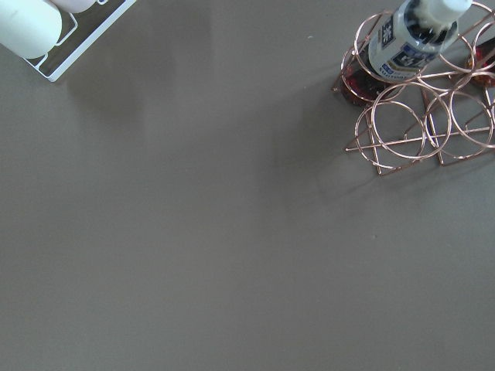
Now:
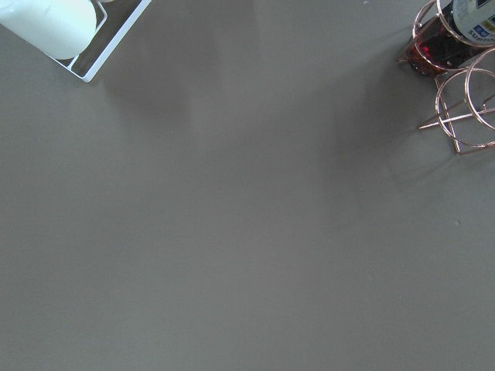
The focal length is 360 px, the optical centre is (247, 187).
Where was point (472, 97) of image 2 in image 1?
[395, 128]
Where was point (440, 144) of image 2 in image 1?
[365, 165]
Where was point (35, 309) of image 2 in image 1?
out of view
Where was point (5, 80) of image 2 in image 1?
out of view
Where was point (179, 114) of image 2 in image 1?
[134, 118]
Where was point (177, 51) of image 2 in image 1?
[138, 62]
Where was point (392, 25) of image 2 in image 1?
[331, 60]
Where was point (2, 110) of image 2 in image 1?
out of view
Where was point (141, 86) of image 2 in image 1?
[102, 91]
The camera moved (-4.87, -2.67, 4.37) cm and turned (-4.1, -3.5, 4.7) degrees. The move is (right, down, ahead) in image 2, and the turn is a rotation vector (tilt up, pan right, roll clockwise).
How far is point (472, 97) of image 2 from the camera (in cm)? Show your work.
In image 1: (395, 128)
Lens distortion: small
With the camera's turn undone = (395, 128) rotated by (4.1, 3.5, -4.7) degrees = (417, 86)
Shift in x = 417 - 472 = -55 px
Pixels from centre = 417 - 247 = 170 px
Depth = (focal length * move right - pixels from centre * move ahead) / shift = (360 * (-4.87) - 170 * 4.37) / (-55) = (-1753.2 - 742.9) / (-55) = -2496.1 / (-55) = 45.4 cm
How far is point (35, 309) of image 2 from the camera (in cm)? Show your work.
In image 1: out of view, so can't triangulate
Estimated depth ~ 44.4 cm
